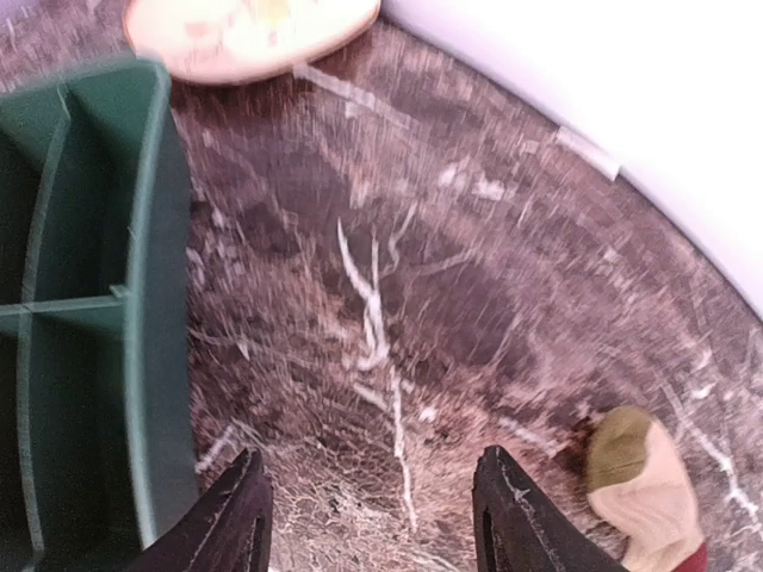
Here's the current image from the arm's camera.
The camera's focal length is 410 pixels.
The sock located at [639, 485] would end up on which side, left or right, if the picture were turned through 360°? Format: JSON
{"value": "right"}
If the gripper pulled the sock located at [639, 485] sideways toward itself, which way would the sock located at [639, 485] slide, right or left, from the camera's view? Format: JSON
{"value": "left"}
